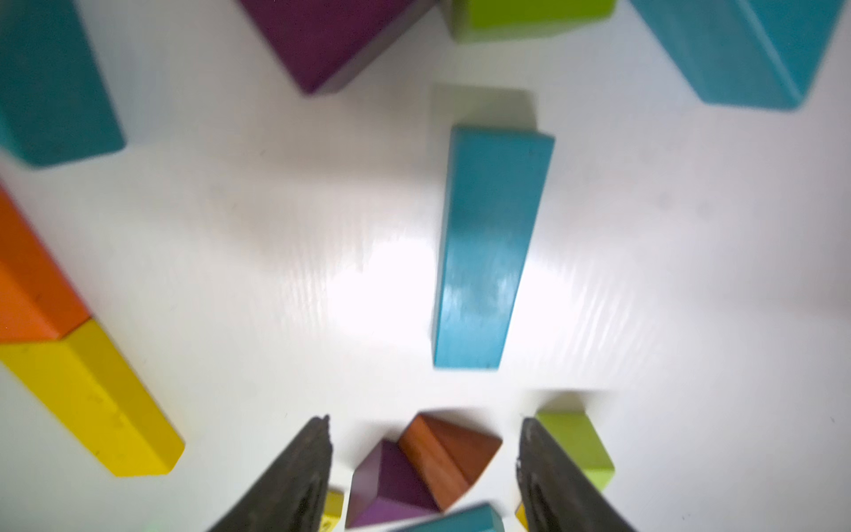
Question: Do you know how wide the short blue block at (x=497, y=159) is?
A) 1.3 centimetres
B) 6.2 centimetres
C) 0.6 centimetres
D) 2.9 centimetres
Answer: D)

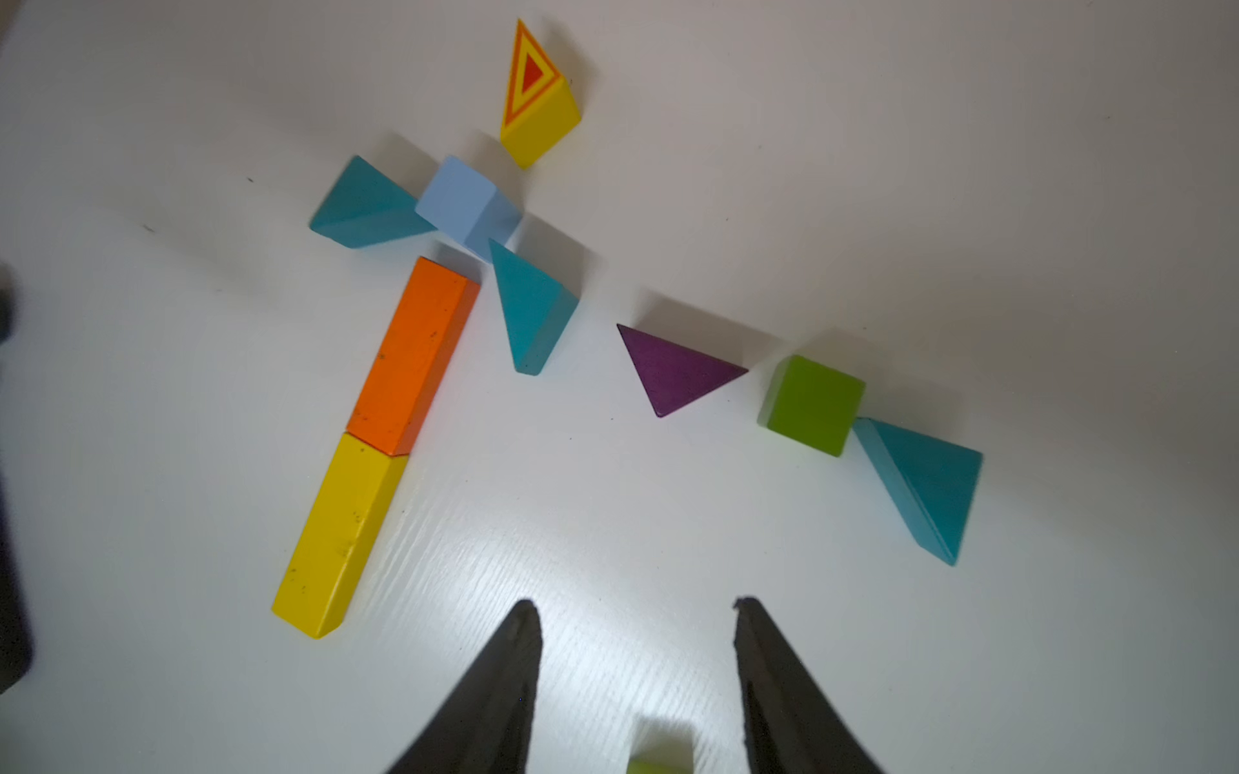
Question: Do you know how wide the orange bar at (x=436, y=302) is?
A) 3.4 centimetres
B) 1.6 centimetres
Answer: A)

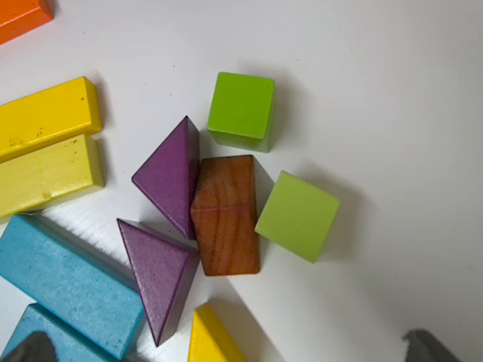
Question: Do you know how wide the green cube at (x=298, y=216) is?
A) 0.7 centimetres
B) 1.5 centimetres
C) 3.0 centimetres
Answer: C)

